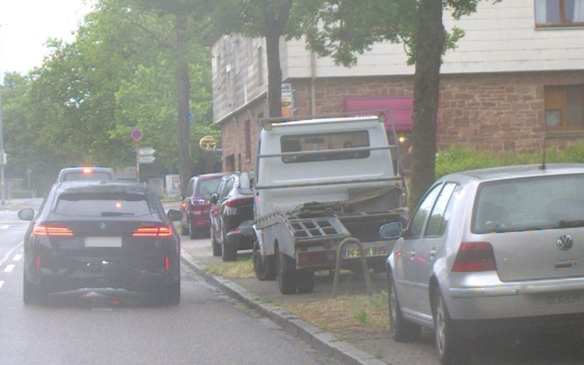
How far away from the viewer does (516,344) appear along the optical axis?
54.6 ft

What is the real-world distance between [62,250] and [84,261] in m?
0.30

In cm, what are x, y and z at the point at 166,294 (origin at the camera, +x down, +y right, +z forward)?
(133, -150, 2722)

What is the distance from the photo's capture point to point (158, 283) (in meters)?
26.6

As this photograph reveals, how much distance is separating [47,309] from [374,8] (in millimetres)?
9381

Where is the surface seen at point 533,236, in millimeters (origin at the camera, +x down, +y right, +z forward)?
(382, 1714, 16399)

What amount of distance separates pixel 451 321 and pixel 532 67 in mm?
42412

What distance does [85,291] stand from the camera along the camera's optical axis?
1078 inches

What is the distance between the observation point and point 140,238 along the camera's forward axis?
87.2ft

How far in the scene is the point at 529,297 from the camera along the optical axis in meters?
16.3

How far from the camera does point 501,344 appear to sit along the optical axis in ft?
55.2

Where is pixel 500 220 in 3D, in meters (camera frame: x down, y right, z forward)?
(0.27, 1.50, 16.63)

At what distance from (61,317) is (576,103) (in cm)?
3607

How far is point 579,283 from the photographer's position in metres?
16.5

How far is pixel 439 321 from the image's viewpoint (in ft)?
53.9

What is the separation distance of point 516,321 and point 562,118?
43711mm

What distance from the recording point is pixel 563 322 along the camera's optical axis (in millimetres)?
16349
